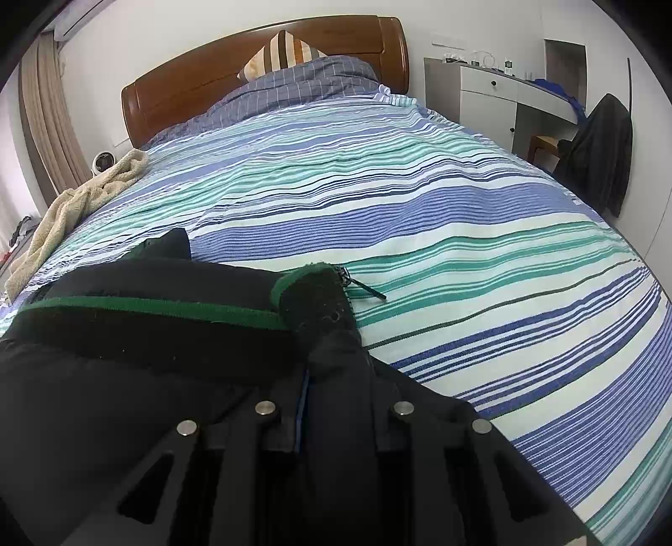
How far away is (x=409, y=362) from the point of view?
0.391ft

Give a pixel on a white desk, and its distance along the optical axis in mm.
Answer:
(503, 101), 882 mm

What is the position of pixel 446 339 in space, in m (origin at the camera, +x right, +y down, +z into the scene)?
(0.059, 0.025, 0.121)

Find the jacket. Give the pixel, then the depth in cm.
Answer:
(148, 336), 9.8 cm

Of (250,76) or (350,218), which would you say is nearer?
(350,218)

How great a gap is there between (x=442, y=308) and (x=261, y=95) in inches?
49.50

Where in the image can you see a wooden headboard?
(248,51)

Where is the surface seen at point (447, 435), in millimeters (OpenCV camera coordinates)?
(36, 44, 65)

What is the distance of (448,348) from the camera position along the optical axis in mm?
118

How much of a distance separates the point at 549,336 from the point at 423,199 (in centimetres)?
15.1

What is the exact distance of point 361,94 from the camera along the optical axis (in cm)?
87.1

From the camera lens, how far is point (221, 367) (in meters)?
0.104

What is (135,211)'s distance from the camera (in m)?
0.339

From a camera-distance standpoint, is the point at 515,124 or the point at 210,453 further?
the point at 515,124

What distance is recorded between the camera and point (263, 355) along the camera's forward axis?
0.346ft

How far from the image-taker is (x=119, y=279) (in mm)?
103

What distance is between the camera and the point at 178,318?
0.326 ft

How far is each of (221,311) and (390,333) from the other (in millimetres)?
83

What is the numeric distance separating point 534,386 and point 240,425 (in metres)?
0.129

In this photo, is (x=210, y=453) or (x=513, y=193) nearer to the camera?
(x=210, y=453)
